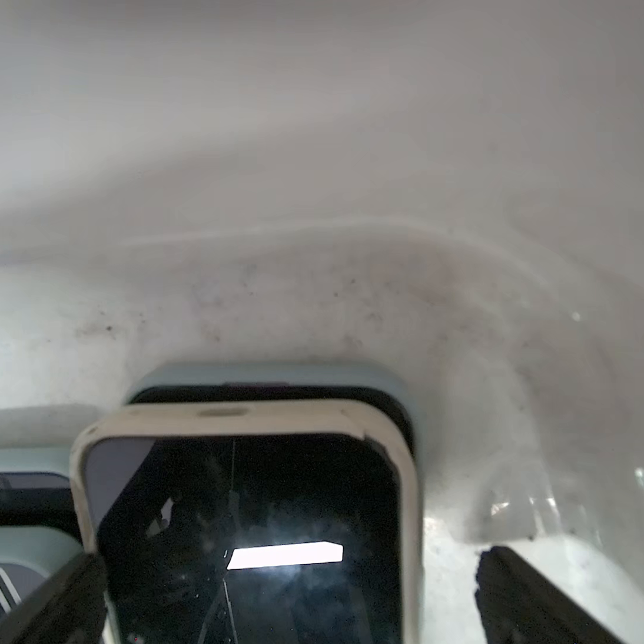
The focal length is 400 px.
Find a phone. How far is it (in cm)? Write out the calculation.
Position in the image: (238, 607)
Opposite edges: (98, 552), (420, 552)
Span in the image = 420 - 98 = 322 px
True span ~ 7.7 cm
Distance from the camera = focal length * true span / span in the image = 400 * 7.7 / 322 = 9.6 cm
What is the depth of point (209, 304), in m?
0.100
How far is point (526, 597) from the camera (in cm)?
7.3
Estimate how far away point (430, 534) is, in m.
0.107
